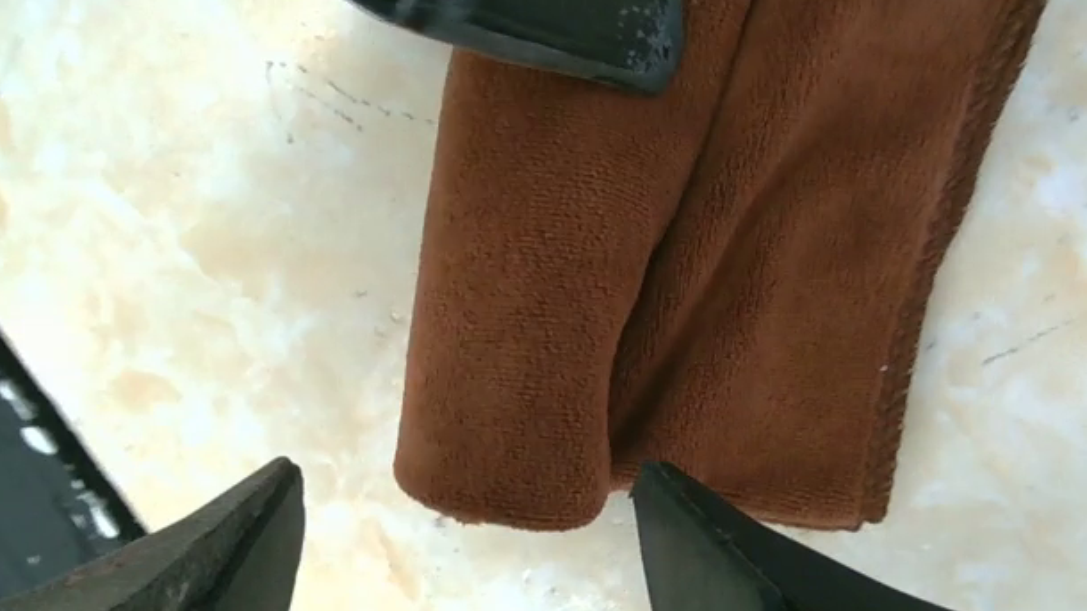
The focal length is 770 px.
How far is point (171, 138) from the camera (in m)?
0.227
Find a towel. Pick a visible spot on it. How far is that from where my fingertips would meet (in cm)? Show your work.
Where the fingertips would meet: at (475, 473), depth ~ 14.9 cm
Towel: at (686, 241), depth ~ 17.7 cm
Ahead = object depth - fingertip depth = 17.7 - 14.9 = 2.8 cm
Right of the fingertips ~ 4.8 cm
Down from the fingertips ~ -4.9 cm
Straight-line distance = sqrt(ahead**2 + right**2 + down**2) = sqrt(2.8**2 + 4.8**2 + (-4.9)**2) = 7.4 cm
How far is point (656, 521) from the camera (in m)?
0.132
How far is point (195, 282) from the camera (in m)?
0.233
